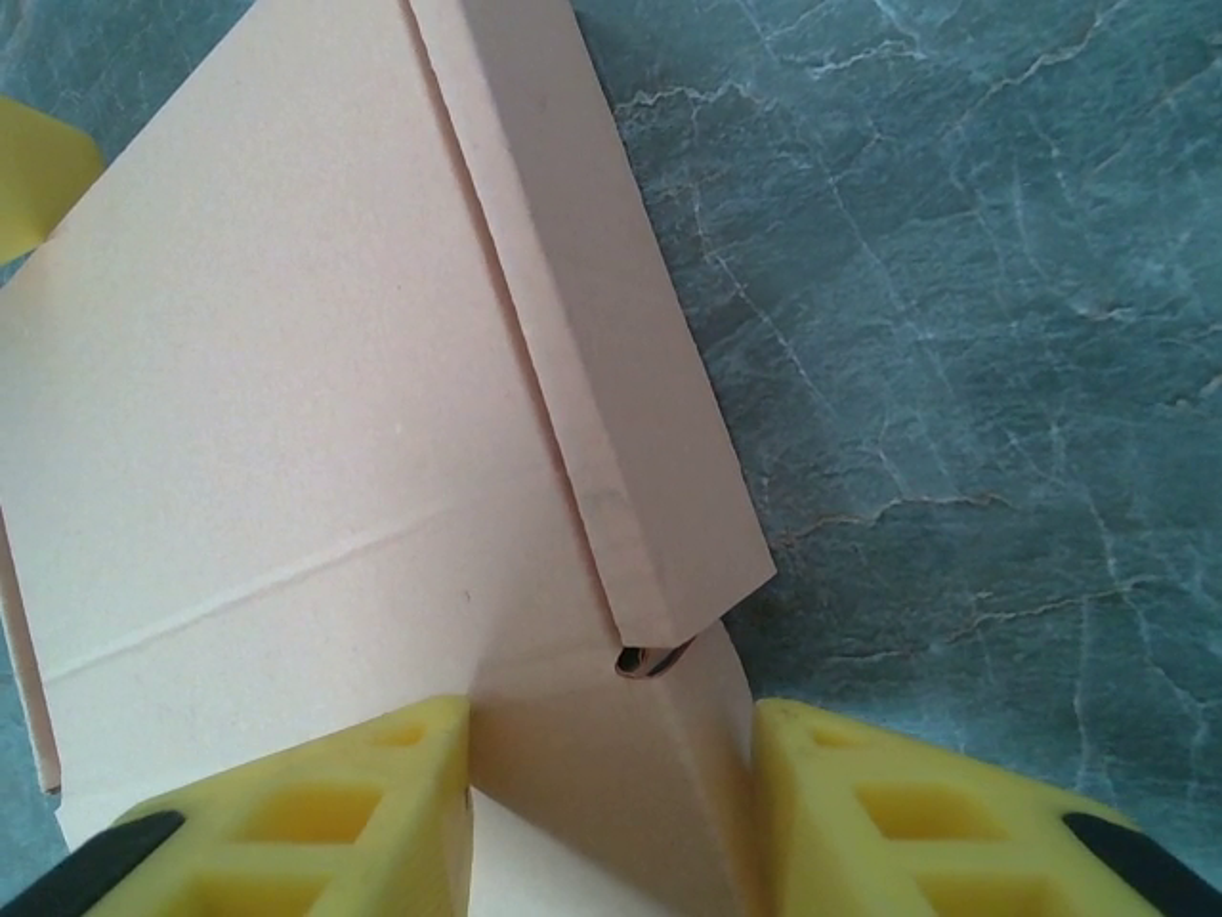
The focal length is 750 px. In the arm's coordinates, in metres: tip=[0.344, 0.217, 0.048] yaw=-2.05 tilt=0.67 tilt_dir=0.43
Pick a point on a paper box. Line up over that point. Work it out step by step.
Paper box: pixel (367, 440)
Spot straight below the gripper: (621, 733)
Error right in the image ≈ -0.031 m
Error up in the image ≈ 0.037 m
Image right, in the arm's axes = (cos(yaw), sin(yaw)) = (cos(-2.05), sin(-2.05)) = (-0.461, -0.887)
Image up, in the arm's axes = (-sin(yaw), cos(yaw)) = (0.887, -0.461)
Move = error right × image right + error up × image up = -0.031 × (-0.461, -0.887) + 0.037 × (0.887, -0.461) = (0.047, 0.010) m
Target = tip + move = (0.344, 0.217) + (0.047, 0.010) = (0.391, 0.227) m
Distance to move = √(0.047² + 0.010²) = 0.048 m
Already lined up (within 0.02 m)? 0.048 ≥ 0.02, so no
